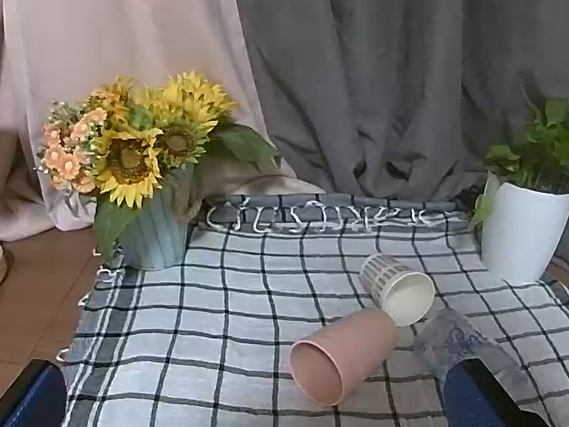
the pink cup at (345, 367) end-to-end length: 11.9 cm
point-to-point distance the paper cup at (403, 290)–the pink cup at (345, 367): 15.9 cm
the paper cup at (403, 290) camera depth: 51.9 cm
